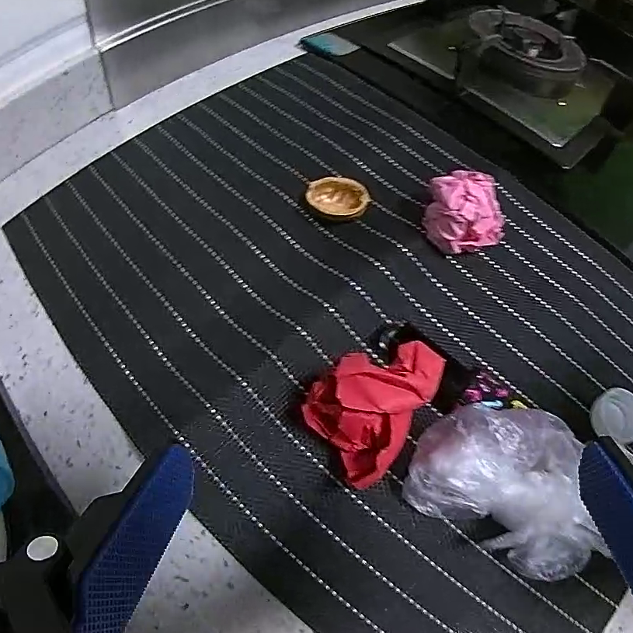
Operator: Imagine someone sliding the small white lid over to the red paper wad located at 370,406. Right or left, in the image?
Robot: Left.
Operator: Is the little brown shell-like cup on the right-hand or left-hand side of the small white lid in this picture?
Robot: Left.
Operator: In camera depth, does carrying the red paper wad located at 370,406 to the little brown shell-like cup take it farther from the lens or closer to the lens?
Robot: Farther.
